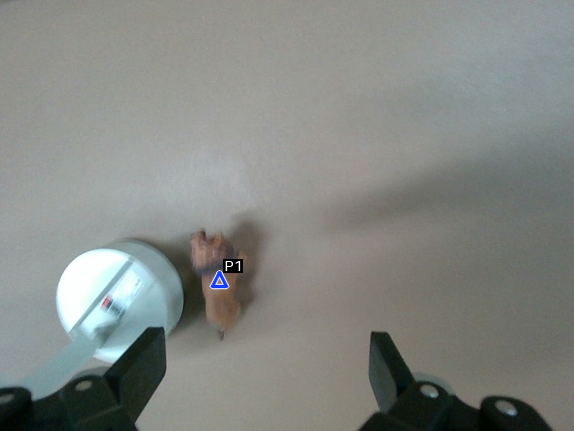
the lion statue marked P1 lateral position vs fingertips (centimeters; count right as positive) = -4.8
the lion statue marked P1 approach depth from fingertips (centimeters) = 12.5
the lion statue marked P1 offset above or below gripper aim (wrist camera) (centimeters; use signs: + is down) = -0.2
